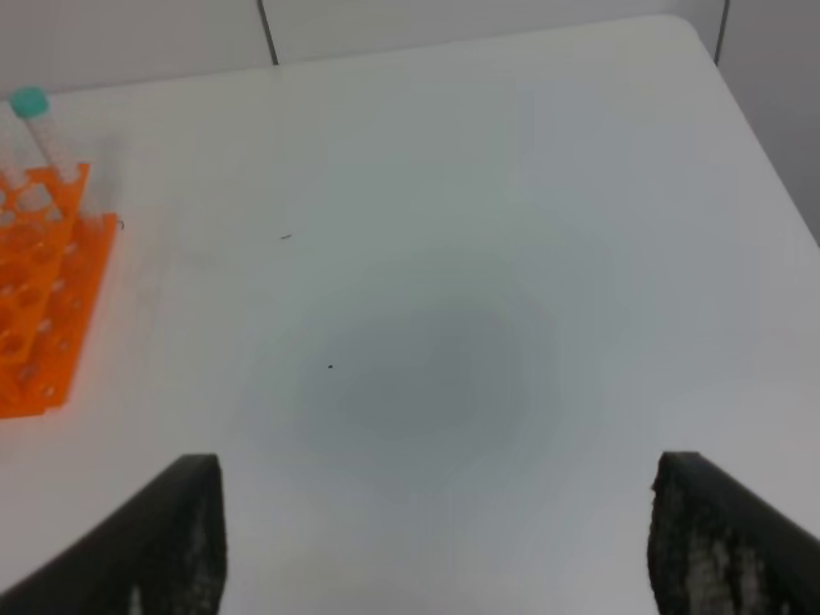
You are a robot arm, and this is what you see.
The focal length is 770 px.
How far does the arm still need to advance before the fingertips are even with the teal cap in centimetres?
approximately 38.2 centimetres
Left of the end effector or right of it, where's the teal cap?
left
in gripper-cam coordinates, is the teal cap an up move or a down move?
up
